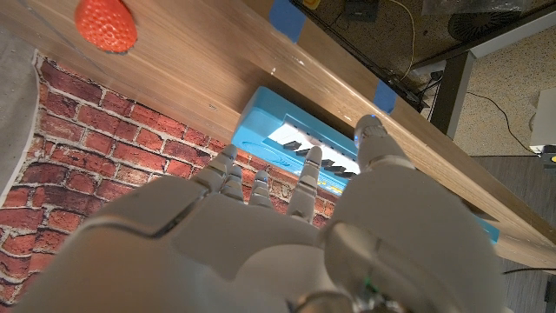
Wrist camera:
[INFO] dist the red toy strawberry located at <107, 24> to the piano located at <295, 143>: 7.4 in.
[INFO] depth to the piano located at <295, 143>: 8.8 in.
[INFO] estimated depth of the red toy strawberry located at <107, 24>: 6.0 in.
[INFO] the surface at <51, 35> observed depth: 13.5 in.
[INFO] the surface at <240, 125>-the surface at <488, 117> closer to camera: The surface at <240, 125>.
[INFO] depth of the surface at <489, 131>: 58.7 in.
